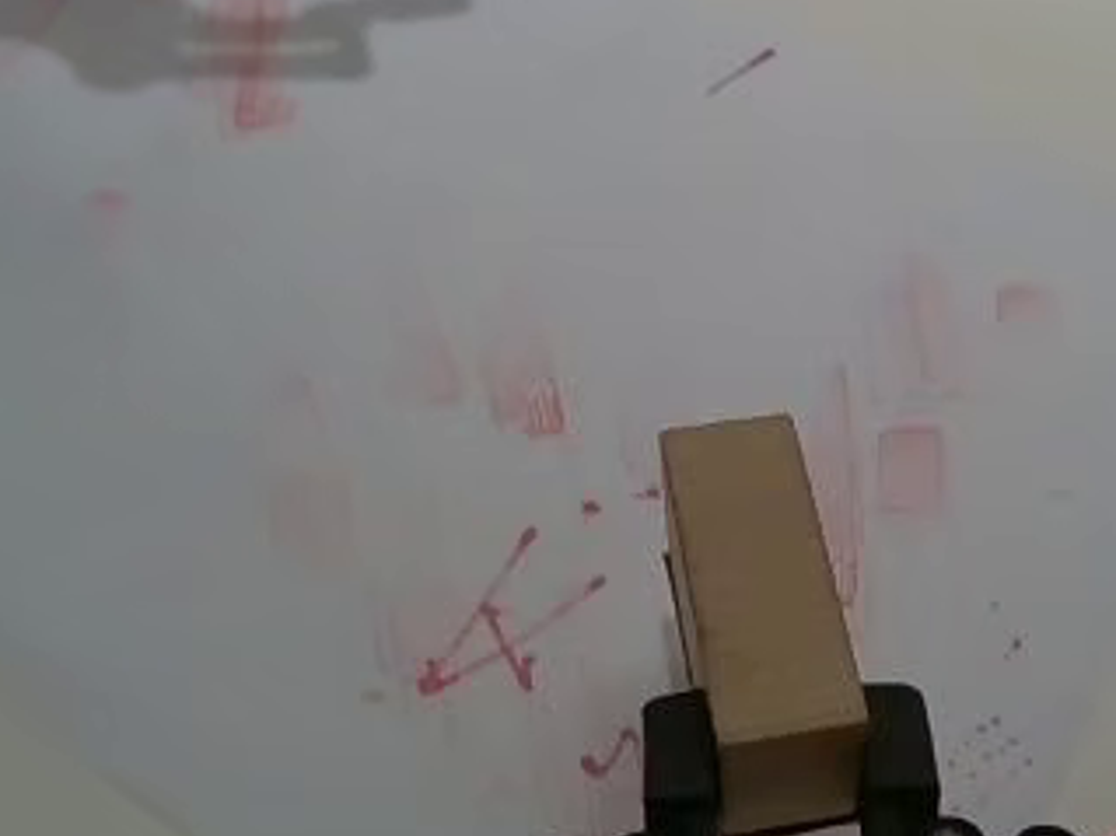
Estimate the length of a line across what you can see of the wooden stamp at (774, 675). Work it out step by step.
True span ≈ 5.1 cm
Endpoints: (720, 422), (806, 826)
Apparent span = √((806 - 720)² + (826 - 422)²) = 413 px
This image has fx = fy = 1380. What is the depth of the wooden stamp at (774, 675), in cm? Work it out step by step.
Distance from the camera = focal length × true span / apparent span = 1380 × 5.1 / 413 = 17.0 cm
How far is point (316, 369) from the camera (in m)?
0.256
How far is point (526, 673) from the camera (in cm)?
22.9
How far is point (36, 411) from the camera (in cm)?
24.8
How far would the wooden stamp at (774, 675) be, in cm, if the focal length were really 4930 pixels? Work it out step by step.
Distance from the camera = focal length × true span / apparent span = 4930 × 5.1 / 413 = 60.9 cm
